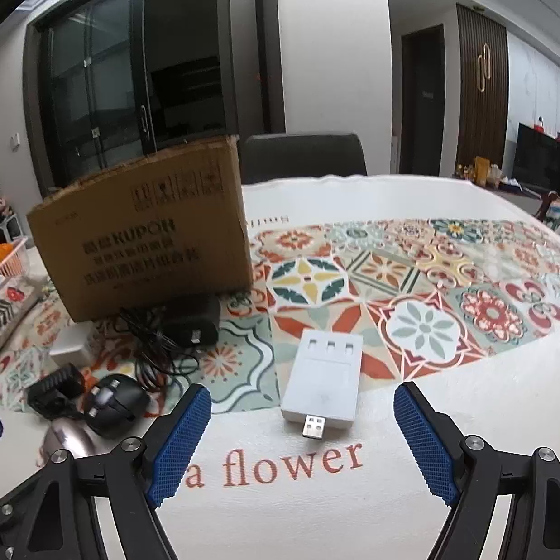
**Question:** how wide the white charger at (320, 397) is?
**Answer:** approximately 5 centimetres

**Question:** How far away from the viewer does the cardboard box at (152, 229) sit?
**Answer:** approximately 22 centimetres

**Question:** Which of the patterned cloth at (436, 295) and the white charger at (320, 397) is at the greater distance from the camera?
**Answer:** the patterned cloth

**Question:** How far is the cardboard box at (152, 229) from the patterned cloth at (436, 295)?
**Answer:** approximately 29 centimetres

